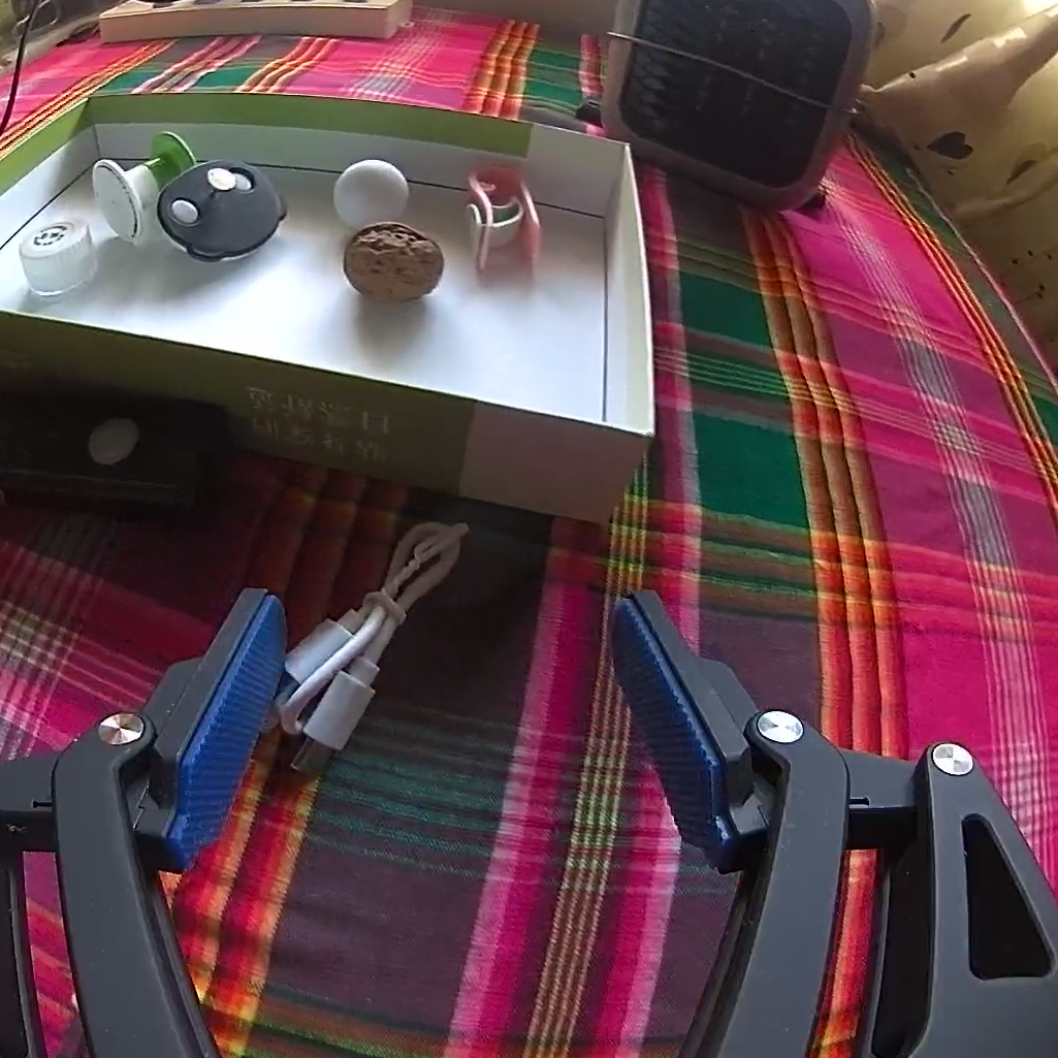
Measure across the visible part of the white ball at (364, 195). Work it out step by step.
Physical size ≈ 2.7 cm
Edges: (333, 207), (407, 180)
Apparent size = √((407 - 333)² + (207 - 180)²) = 79 px
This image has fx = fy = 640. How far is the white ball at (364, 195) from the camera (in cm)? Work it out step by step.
Distance = focal length × physical size / apparent size = 640 × 2.7 / 79 = 21.9 cm
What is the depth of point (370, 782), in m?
0.111
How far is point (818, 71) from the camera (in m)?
0.200
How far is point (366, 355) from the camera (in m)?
0.179
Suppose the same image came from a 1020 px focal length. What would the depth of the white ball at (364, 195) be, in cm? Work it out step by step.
Distance = focal length × physical size / apparent size = 1020 × 2.7 / 79 = 34.9 cm
